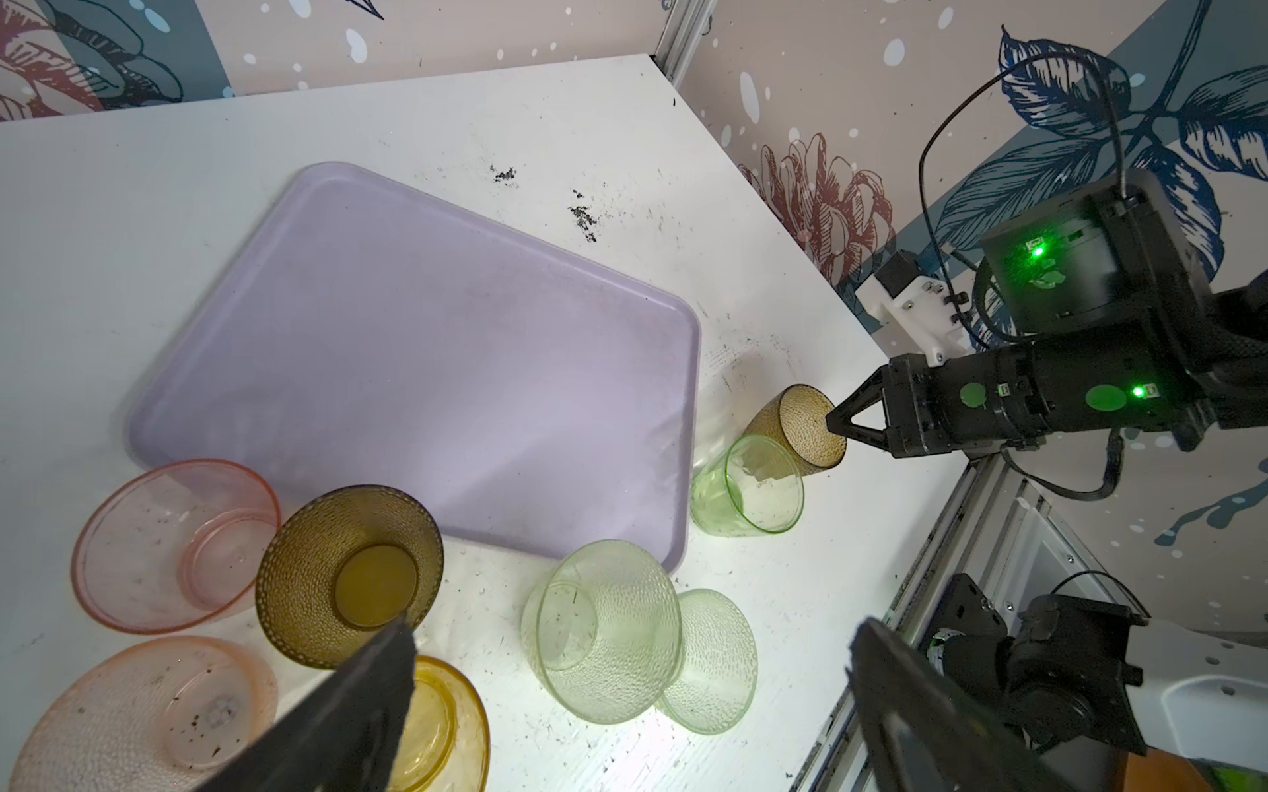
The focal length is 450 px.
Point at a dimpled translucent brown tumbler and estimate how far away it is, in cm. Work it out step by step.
Location: (790, 419)
Edges: (767, 403), (843, 455)
Size in pixels = sqrt((843 - 767)^2 + (455 - 403)^2) = 92 px
Real size: about 8.1 cm
Distance from the camera = focal length * real size / size in pixels = 450 * 8.1 / 92 = 39.6 cm
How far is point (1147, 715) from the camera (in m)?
0.287
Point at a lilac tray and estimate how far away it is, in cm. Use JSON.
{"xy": [411, 350], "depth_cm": 36.0}
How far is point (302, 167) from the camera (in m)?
0.389
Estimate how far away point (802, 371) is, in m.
0.524
